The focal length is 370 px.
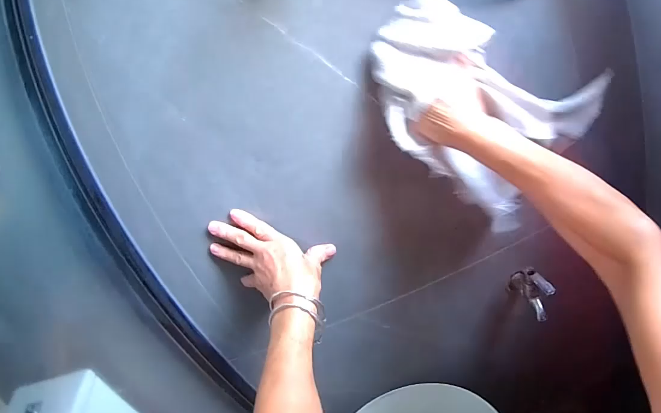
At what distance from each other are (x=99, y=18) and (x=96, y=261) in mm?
320

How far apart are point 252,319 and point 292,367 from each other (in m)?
0.221

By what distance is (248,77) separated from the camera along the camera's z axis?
1.306 ft

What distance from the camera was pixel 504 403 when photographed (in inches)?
25.25

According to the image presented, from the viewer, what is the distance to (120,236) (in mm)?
447

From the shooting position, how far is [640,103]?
42.2cm

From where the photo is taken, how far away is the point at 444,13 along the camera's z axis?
0.353m

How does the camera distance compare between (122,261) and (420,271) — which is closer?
(122,261)

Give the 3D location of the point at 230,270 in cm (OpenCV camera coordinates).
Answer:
(-13.9, 8.7, 49.3)

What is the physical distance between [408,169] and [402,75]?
0.131 m

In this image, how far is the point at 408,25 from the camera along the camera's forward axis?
14.08 inches

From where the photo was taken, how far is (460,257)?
51.6 cm

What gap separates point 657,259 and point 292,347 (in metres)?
0.333

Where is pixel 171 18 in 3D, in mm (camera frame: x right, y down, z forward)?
(-193, -207, 359)

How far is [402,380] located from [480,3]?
61.3cm

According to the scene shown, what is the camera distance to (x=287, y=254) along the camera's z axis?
0.423 metres

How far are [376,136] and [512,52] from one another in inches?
8.03

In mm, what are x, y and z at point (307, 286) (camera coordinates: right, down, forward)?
(-26, 87, 399)

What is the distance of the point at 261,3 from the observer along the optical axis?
363mm
